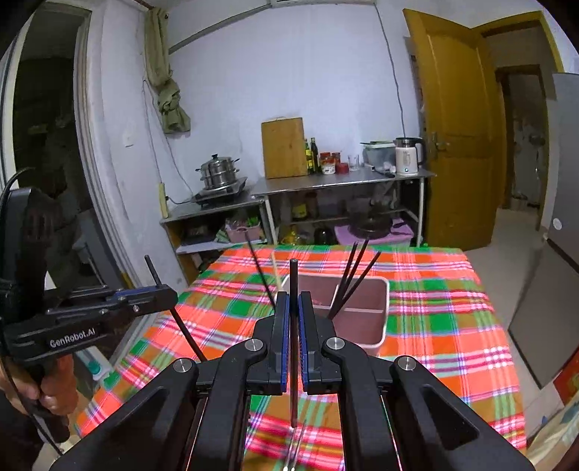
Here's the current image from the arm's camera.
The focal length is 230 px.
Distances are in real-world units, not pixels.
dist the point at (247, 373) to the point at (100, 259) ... 2259 mm
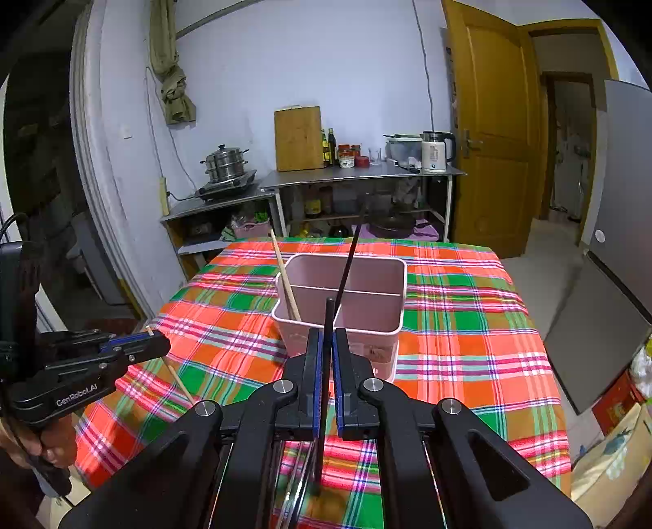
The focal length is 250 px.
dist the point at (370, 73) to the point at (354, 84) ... 150 mm
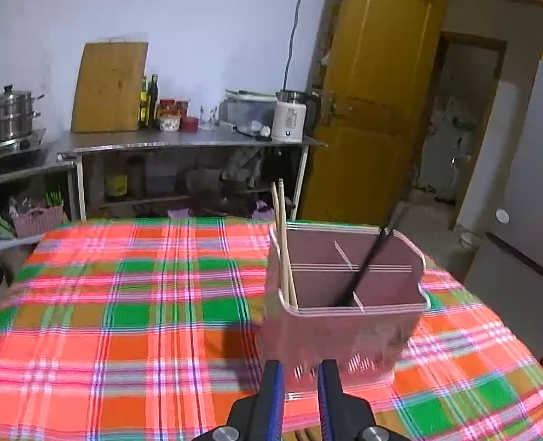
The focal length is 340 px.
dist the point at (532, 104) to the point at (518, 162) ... 245 mm
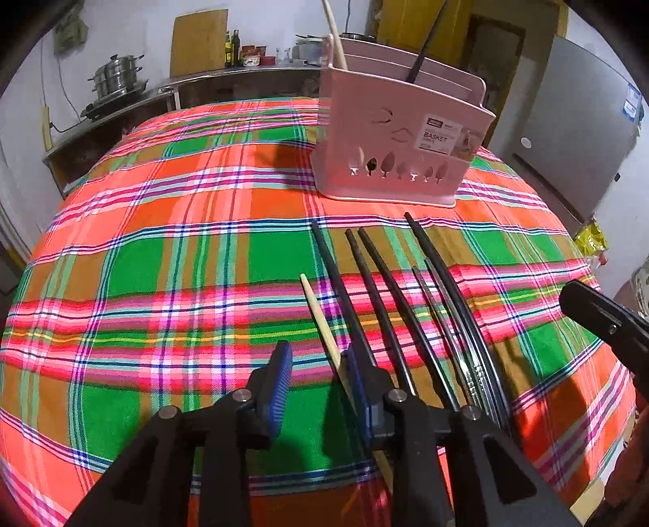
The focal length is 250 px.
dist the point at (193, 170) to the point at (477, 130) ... 271 mm
